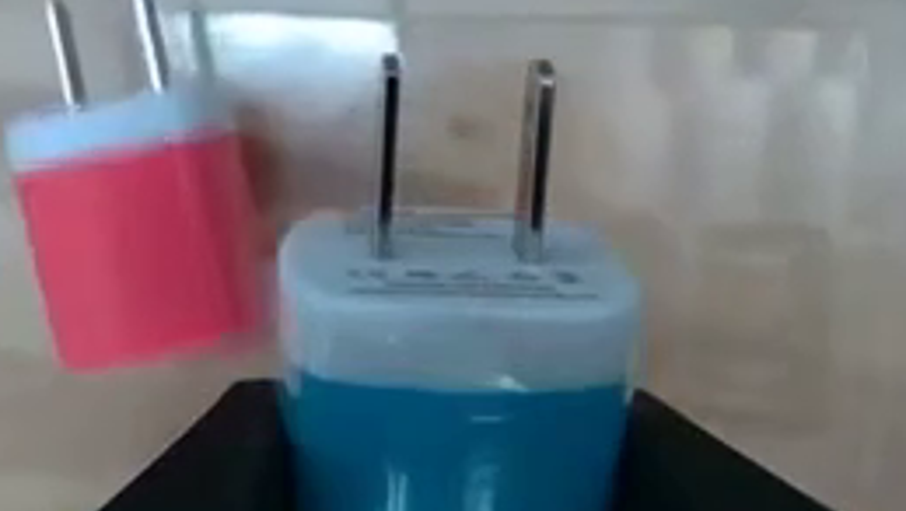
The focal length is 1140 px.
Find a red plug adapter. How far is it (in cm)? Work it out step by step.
Pixel: (127, 166)
Edges: (21, 201), (239, 146)
Span in pixels = sqrt((239 - 21)**2 + (201 - 146)**2) = 225 px
Actual span ~ 3.0 cm
Depth = focal length * actual span / span in pixels = 1140 * 3.0 / 225 = 15.2 cm
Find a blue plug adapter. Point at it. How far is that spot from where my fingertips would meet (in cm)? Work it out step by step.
Where the fingertips would meet: pixel (441, 436), depth ~ 10.9 cm
Blue plug adapter: pixel (459, 320), depth ~ 8.7 cm
Forward = object depth - fingertip depth = 8.7 - 10.9 = -2.2 cm
Right of the fingertips ~ -0.1 cm
Down from the fingertips ~ -1.3 cm
Distance = sqrt(forward**2 + right**2 + down**2) = sqrt((-2.2)**2 + (-0.1)**2 + (-1.3)**2) = 2.6 cm
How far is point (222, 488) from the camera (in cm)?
8.1
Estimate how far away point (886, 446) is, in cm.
17.2
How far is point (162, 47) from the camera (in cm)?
18.0
